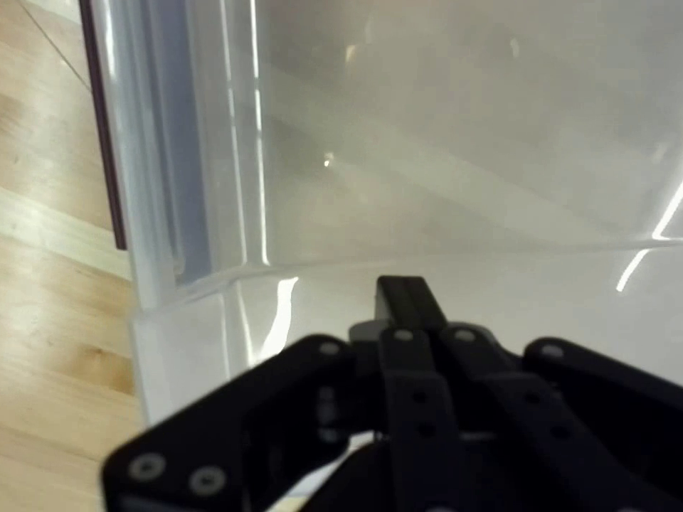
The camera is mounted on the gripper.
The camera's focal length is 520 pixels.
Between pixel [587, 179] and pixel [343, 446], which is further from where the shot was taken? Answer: pixel [587, 179]
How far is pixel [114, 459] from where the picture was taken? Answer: 8.3cm
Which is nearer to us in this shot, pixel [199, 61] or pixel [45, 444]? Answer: pixel [199, 61]
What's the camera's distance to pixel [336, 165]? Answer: 32.6cm
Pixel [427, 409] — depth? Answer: 9.4cm
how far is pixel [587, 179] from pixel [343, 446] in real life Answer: 29.9cm
